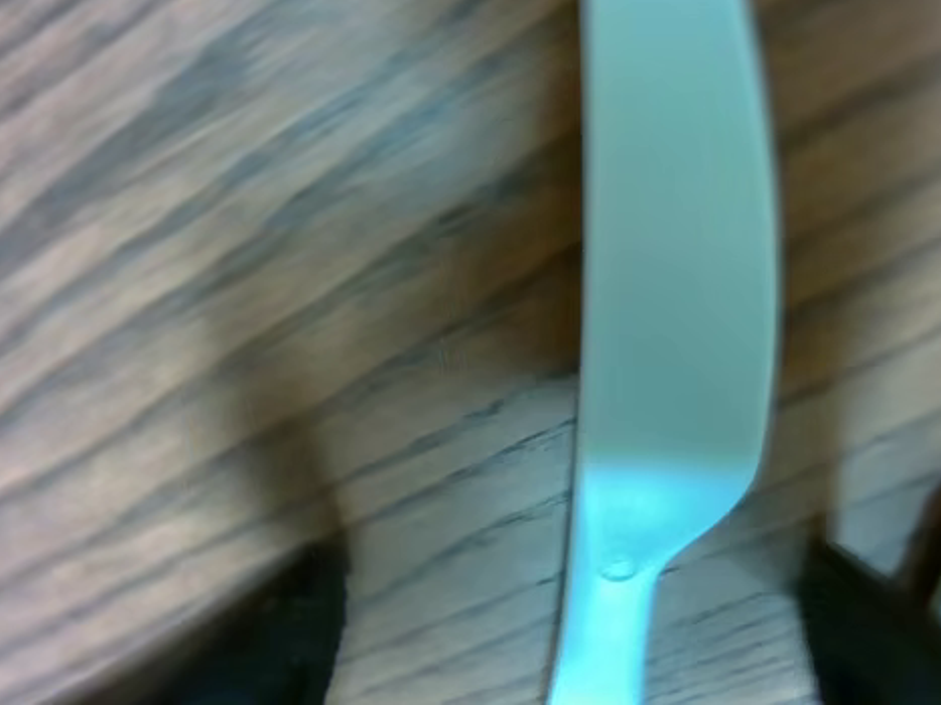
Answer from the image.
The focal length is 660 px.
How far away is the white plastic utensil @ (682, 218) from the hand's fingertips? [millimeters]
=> roughly 57 millimeters
